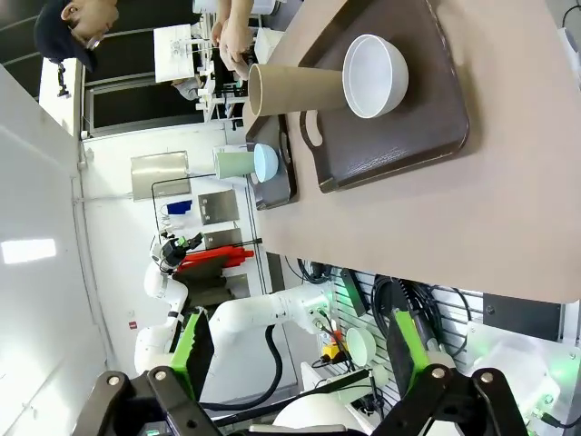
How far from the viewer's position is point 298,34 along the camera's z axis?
2.232 feet

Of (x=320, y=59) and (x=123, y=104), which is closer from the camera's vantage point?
(x=320, y=59)

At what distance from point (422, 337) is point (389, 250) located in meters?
0.23

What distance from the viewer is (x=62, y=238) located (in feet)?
10.24

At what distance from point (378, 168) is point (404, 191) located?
0.219 ft

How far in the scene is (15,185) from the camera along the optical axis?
211.2 centimetres

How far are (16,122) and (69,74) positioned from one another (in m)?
1.92

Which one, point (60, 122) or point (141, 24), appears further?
point (141, 24)

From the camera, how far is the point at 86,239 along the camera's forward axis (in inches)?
151.26

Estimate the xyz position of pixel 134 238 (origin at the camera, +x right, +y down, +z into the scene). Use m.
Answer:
(-2.102, 0.199, 4.074)

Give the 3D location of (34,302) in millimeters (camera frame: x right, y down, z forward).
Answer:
(-2288, 704, 2226)

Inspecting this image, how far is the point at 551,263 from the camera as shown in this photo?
24.8cm

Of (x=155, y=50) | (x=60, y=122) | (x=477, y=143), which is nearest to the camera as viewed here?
(x=477, y=143)

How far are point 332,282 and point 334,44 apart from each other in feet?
2.47

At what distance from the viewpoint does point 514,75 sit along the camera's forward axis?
0.818ft

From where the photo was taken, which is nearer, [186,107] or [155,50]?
[155,50]

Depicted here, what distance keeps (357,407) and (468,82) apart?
94.7 cm

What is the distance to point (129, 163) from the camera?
4.04m

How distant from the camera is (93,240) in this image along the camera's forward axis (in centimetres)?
391.2

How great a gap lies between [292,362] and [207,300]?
1.57 meters

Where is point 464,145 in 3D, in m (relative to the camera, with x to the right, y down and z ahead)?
(0.198, -0.089, 0.336)

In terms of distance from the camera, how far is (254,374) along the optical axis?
4.45m

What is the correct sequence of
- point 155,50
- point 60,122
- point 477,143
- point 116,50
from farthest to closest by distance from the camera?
point 116,50
point 60,122
point 155,50
point 477,143
